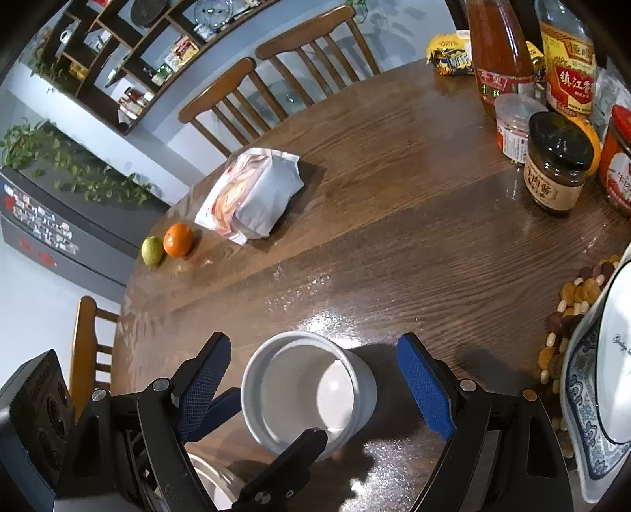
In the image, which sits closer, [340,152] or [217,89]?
[340,152]

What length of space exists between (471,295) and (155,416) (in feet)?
0.622

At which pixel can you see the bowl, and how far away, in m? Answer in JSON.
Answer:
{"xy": [304, 389], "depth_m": 0.173}

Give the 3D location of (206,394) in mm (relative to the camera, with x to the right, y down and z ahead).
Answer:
(-41, 48, 79)

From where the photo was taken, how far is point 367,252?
0.209 metres

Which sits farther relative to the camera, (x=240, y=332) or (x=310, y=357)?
(x=240, y=332)

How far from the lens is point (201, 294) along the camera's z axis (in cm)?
31.8

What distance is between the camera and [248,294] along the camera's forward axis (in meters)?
0.266

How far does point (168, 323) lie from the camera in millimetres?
346

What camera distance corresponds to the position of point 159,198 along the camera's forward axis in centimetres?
122.9

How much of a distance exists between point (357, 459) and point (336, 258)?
0.575ft

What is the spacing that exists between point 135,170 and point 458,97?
1.475m

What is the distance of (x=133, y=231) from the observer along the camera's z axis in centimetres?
107.4

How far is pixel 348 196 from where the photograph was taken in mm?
246

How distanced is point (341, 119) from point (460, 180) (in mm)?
214

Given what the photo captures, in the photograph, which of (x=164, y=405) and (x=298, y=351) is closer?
(x=164, y=405)

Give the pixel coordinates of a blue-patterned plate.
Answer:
(591, 394)

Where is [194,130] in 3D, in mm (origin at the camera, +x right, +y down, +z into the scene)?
(-653, -758, 1060)

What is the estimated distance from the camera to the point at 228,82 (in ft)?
2.372
